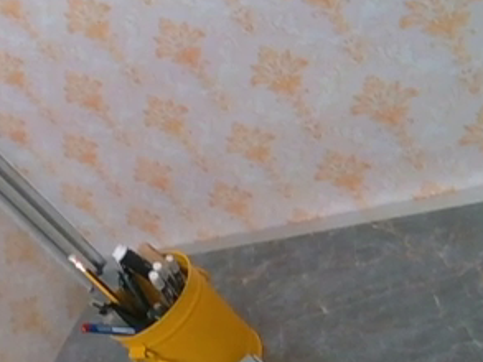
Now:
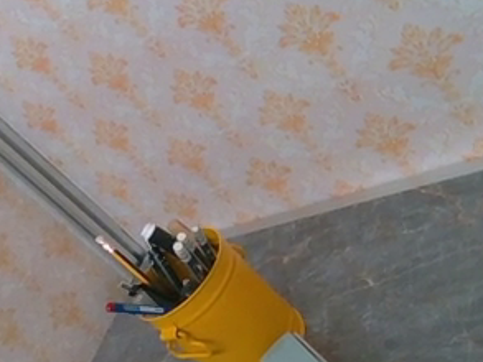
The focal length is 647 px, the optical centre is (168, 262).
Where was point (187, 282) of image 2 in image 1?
[158, 305]
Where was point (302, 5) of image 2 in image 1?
[274, 49]
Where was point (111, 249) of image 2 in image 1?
[83, 268]
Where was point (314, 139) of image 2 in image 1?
[276, 169]
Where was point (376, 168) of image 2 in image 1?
[332, 200]
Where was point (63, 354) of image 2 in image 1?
[21, 359]
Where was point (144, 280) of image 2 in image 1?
[114, 299]
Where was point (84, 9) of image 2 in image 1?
[64, 31]
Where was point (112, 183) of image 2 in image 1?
[78, 195]
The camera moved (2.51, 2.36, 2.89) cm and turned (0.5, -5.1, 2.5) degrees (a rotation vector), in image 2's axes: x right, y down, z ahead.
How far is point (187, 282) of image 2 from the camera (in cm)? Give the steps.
Match in image 1: (158, 305)
Lens distortion: small
Without the rotation = (158, 305) rotated by (-0.5, 5.1, -2.5) degrees = (218, 310)
Disparity in x = 218 - 187 = 31 px
Pixels from centre = 218 - 168 = 50 px
Depth = (focal length * move right - pixels from centre * move ahead) / disparity = (647 * 2.51 - 50 * 2.89) / 31 = (1623.97 - 144.5) / 31 = 1479.47 / 31 = 47.7 cm
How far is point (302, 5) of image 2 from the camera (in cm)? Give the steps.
Match in image 1: (274, 49)
Lens distortion: small
Without the rotation = (274, 49) rotated by (-0.5, 5.1, -2.5) degrees = (324, 46)
Disparity in y = 46 - 5 = 41 px
Pixels from centre = 46 - 262 = -216 px
Depth = (focal length * move down - pixels from centre * move ahead) / disparity = (647 * 2.36 - (-216) * 2.89) / 41 = (1526.92 - (-624.24)) / 41 = 2151.16 / 41 = 52.5 cm
